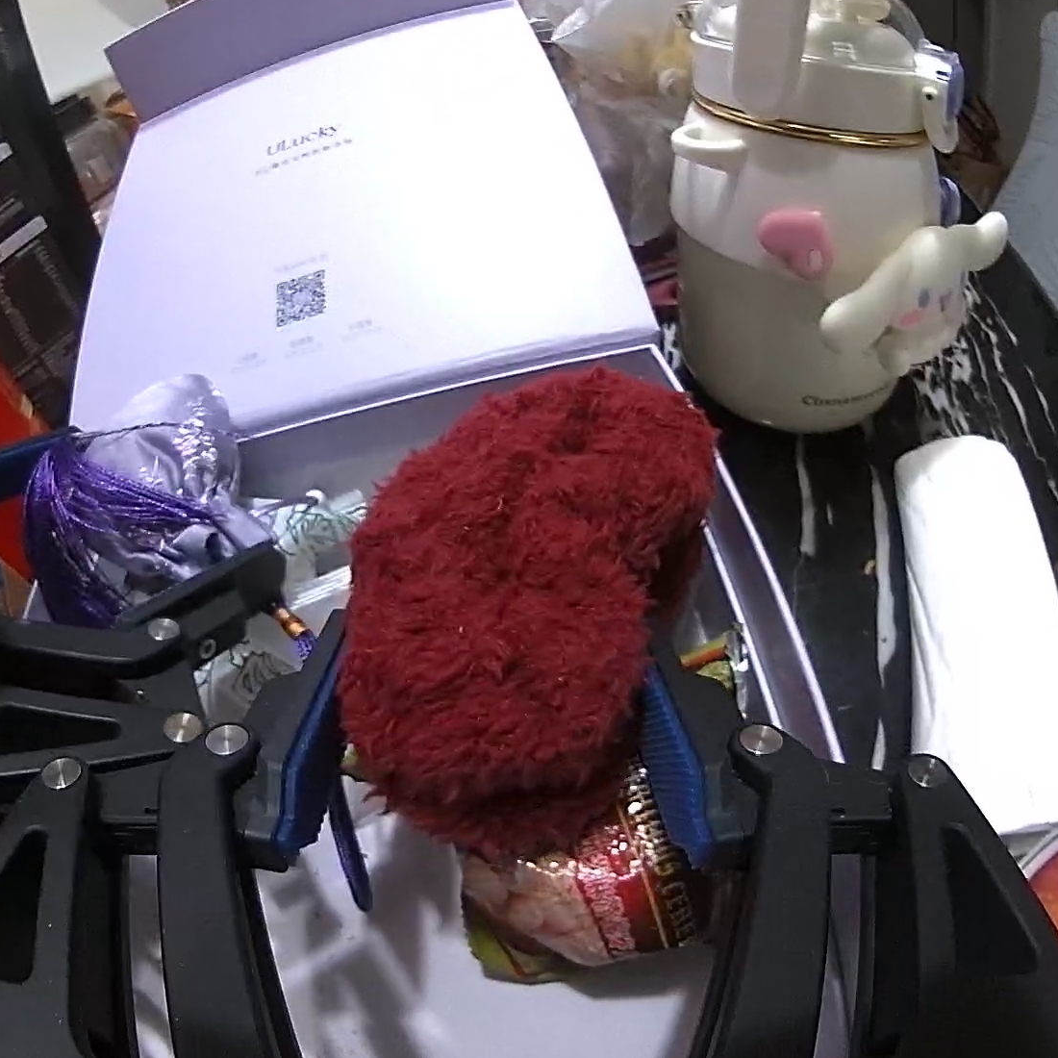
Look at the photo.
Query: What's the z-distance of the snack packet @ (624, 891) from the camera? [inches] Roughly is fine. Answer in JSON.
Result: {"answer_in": 3}
